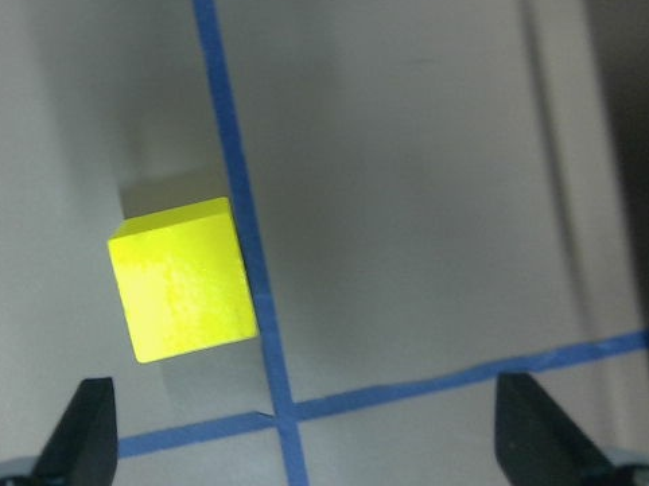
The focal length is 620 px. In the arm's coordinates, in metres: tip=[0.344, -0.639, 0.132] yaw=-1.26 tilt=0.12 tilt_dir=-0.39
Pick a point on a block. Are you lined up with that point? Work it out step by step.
Block: pixel (181, 280)
Spot straight below the gripper: (259, 279)
Gap right in the picture ≈ -0.035 m
Gap up in the picture ≈ 0.010 m
Picture right, in the arm's axes = (cos(yaw), sin(yaw)) = (cos(-1.26), sin(-1.26)) = (0.306, -0.952)
Picture up, in the arm's axes = (-sin(yaw), cos(yaw)) = (0.952, 0.306)
Move = gap right · picture right + gap up · picture up = -0.035 · (0.306, -0.952) + 0.010 · (0.952, 0.306) = (-0.001, 0.036) m
Goal = tip + move = (0.344, -0.639) + (-0.001, 0.036) = (0.343, -0.603) m
Distance to move = √((-0.001)² + 0.036²) = 0.036 m
Lined up (within 0.02 m)? 0.036 ≥ 0.02, so no
